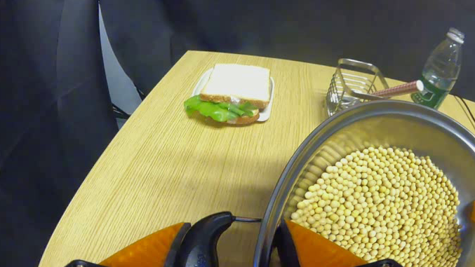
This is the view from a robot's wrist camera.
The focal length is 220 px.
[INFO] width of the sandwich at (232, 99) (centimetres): 9.2
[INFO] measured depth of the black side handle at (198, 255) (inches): 3.8
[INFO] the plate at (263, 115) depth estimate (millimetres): 308
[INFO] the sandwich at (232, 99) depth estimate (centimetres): 29.0
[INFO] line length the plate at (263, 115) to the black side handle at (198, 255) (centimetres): 23.7
